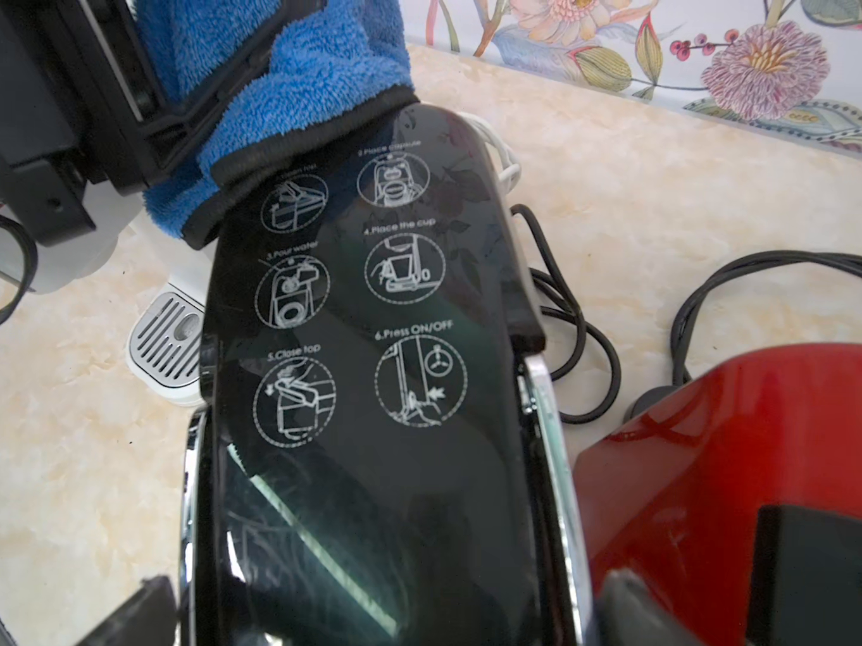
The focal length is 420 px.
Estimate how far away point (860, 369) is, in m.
0.13
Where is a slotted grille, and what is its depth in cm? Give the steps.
Location: (166, 336)
Edges: (161, 384), (170, 291)
Size in the image = sqrt((170 - 161)^2 + (384 - 291)^2) = 93 px
Real size: about 9.0 cm
Distance from the camera = focal length * real size / size in the image = 420 * 9.0 / 93 = 40.6 cm
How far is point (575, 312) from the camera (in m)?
0.34
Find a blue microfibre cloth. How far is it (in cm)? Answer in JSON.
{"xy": [338, 77], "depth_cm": 13.2}
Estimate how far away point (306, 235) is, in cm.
12.6
